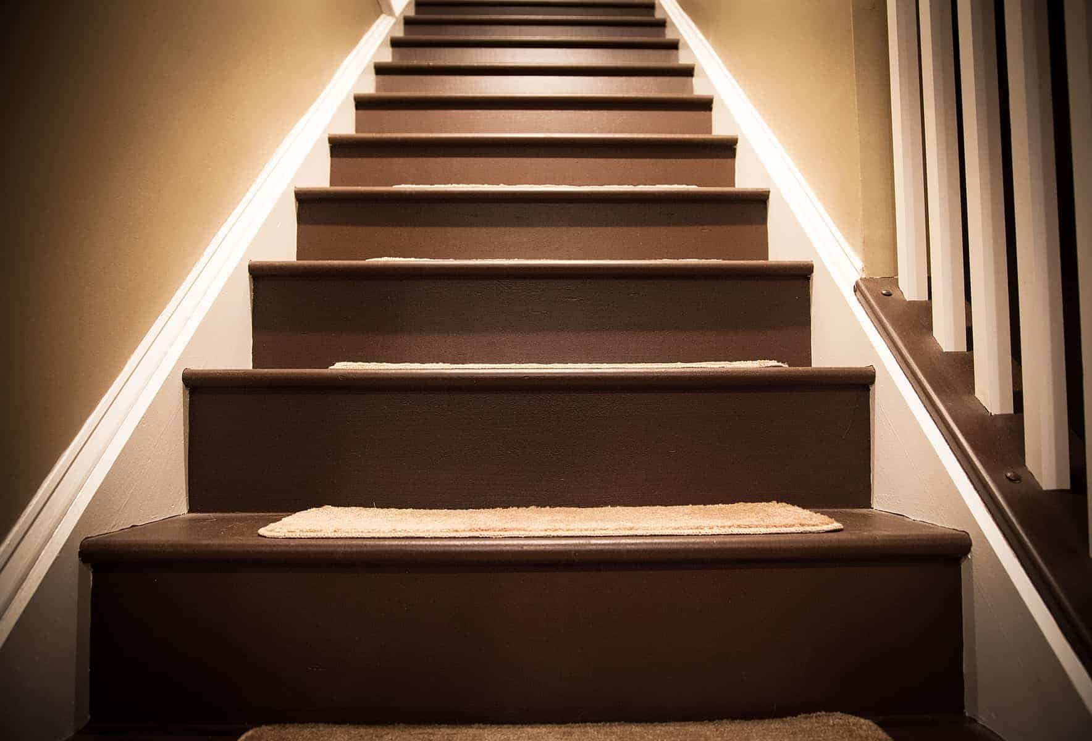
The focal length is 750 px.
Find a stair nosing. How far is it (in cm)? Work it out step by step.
Position in the image: (532, 547)
Edges: (79, 547), (965, 547)
Apparent size = 965 − 79 = 886 px
Actual size ≈ 95.0 cm
Distance from the camera = focal length × actual size / apparent size = 750 × 95.0 / 886 = 80.4 cm
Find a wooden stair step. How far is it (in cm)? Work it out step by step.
Position in the image: (520, 628)
Edges: (94, 628), (959, 621)
Apparent size = √((959 − 94)² + (628 − 621)²) = 865 px
Actual size ≈ 92.8 cm
Distance from the camera = focal length × actual size / apparent size = 750 × 92.8 / 865 = 80.5 cm
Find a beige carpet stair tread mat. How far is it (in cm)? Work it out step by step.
Position in the image: (546, 520)
Edges: (262, 528), (834, 520)
Apparent size = √((834 − 262)² + (528 − 520)²) = 572 px
Actual size ≈ 66.3 cm
Distance from the camera = focal length × actual size / apparent size = 750 × 66.3 / 572 = 86.9 cm
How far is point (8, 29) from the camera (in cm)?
76.9
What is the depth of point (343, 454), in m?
0.99
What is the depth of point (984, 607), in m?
0.79
